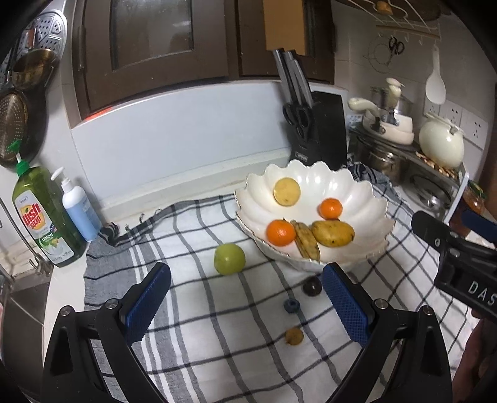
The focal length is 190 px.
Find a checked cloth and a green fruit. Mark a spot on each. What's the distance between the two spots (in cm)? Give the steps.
Checked cloth: pixel (213, 343), depth ≈ 19.7 cm
Green fruit: pixel (228, 255), depth ≈ 26.2 cm
Offset across the image ≈ 10.8 cm
Depth offset = 26.2 - 19.7 = 6.5 cm
Total distance = √(offset across the image² + depth offset²) = √(10.8² + 6.5²) = 12.6 cm
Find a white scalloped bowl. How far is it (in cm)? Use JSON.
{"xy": [365, 211], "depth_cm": 33.4}
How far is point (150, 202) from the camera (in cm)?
41.4
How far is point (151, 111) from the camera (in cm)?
31.8
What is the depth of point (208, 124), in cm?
39.1
